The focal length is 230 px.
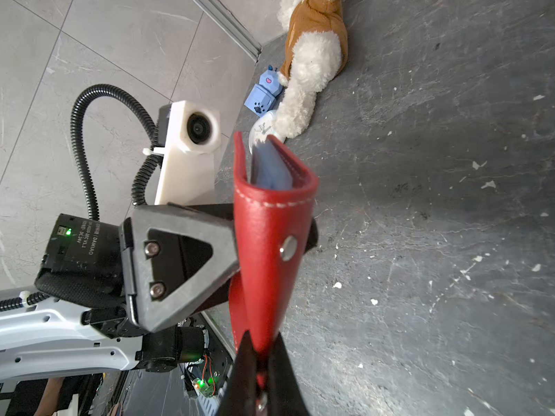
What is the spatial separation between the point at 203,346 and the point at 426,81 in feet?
1.899

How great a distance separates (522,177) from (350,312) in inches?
8.69

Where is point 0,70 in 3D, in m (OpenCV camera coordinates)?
(-0.575, -0.269, 0.446)

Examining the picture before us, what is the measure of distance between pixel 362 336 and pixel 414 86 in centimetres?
32.5

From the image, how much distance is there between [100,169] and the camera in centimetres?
58.3

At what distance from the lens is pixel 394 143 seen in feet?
1.109

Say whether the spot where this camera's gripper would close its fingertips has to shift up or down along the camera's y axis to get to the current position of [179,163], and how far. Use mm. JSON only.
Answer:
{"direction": "up", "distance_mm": 79}

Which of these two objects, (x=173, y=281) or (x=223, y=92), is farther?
(x=223, y=92)

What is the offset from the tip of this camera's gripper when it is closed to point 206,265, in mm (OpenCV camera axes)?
(-23, -27, 6)

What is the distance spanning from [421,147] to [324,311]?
0.241m

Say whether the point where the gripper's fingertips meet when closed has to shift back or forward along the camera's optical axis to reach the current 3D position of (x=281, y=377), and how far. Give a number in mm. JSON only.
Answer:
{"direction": "back", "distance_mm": 26}

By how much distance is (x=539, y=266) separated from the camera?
0.711 feet

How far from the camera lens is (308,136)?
463 mm

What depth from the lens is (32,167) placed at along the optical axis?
1.639 ft

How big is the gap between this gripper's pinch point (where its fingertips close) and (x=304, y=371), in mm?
291

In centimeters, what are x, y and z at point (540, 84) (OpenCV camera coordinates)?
(26.1, -11.5, 25.2)

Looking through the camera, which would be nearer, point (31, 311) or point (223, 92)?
point (31, 311)

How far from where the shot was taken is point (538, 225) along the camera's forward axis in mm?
224

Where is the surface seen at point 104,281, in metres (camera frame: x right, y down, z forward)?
(-0.144, 0.057, 0.184)

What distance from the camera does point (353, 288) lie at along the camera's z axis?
0.317 metres

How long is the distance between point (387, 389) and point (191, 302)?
0.264 metres

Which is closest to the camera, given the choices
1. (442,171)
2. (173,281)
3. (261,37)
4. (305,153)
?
(173,281)

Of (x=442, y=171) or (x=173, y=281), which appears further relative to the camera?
(x=442, y=171)

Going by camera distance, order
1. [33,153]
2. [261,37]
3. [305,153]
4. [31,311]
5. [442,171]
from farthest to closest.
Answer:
1. [261,37]
2. [33,153]
3. [305,153]
4. [442,171]
5. [31,311]

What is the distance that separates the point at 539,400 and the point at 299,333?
23.4 centimetres

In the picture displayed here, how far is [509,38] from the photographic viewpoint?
0.924 ft

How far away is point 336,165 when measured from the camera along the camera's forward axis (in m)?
0.397
